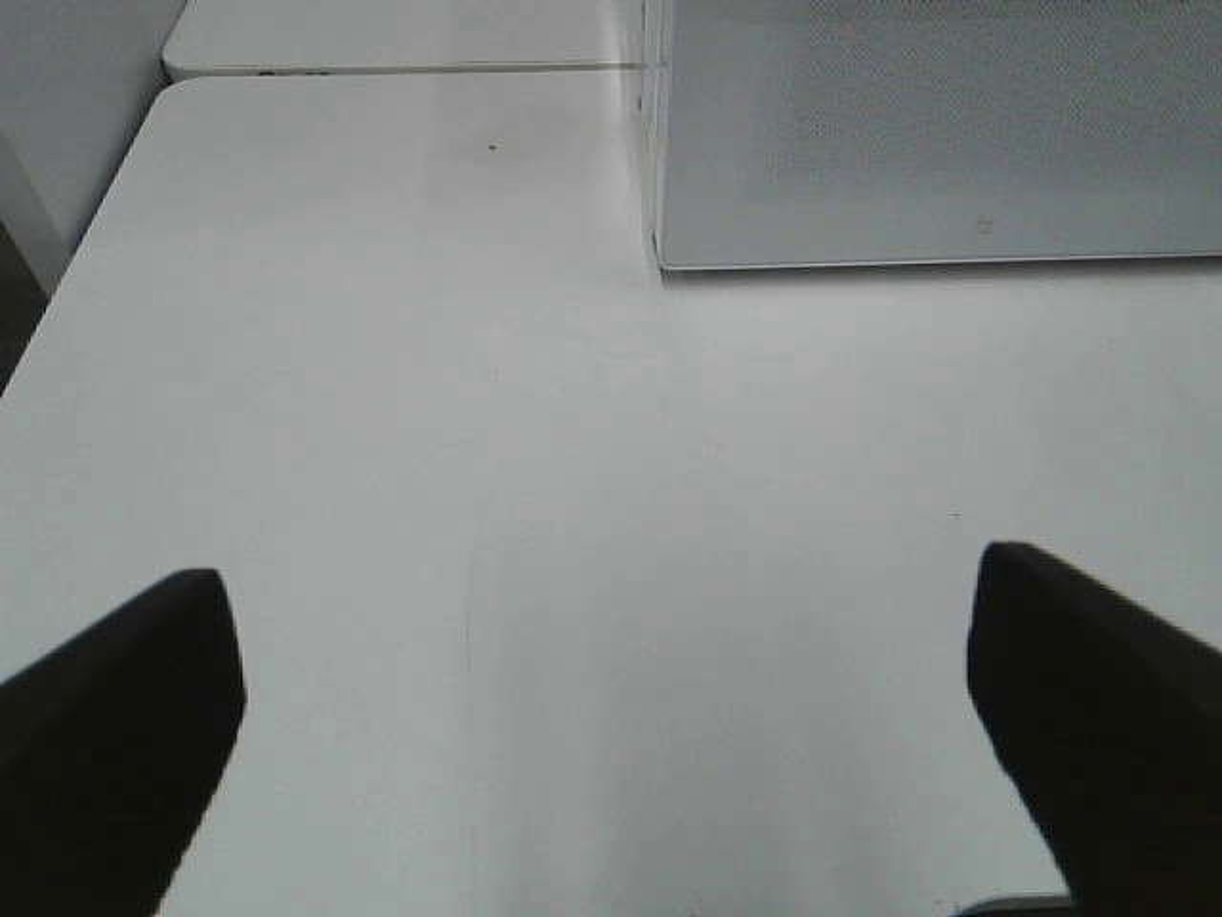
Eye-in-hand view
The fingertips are 236 mm off the work surface.
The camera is 347 mm above the work surface.
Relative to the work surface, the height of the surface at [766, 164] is 78 mm.
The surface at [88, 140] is 23 mm above the work surface.
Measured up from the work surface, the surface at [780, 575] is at 0 mm.
